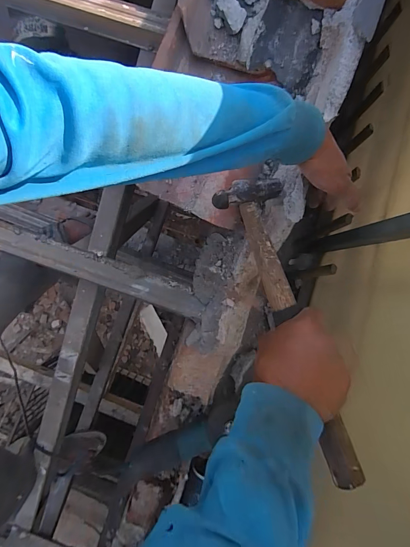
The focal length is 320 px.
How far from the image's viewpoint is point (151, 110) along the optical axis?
0.685 ft

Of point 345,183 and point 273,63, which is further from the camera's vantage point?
point 273,63

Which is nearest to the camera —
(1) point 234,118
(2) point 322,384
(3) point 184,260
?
(1) point 234,118

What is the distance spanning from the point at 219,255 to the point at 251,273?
0.068m

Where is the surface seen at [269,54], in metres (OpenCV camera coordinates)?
(0.088, -0.299, 0.385)

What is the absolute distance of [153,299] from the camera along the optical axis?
1.945ft

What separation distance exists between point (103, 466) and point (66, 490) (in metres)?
0.117

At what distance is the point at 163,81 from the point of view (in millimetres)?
212

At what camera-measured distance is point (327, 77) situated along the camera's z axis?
36.6cm

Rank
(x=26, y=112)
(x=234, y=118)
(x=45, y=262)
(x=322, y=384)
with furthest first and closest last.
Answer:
1. (x=45, y=262)
2. (x=322, y=384)
3. (x=234, y=118)
4. (x=26, y=112)

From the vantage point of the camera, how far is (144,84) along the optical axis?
0.205 meters

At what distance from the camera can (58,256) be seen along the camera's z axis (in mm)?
600

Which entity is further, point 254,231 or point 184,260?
point 184,260

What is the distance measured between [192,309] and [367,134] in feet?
1.605

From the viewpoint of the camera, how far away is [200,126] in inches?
9.21

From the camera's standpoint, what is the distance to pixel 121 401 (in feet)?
4.842

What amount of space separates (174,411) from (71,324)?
1.147 ft

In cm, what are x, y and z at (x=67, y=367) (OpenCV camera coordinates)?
(-28.4, 18.2, 70.1)

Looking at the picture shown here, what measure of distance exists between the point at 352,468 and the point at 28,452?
28.24 inches

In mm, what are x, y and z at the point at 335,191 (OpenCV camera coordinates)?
(142, -91, 332)

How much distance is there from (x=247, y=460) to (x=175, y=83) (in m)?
0.292

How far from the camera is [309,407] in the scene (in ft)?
1.007

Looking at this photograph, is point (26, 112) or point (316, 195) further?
point (316, 195)
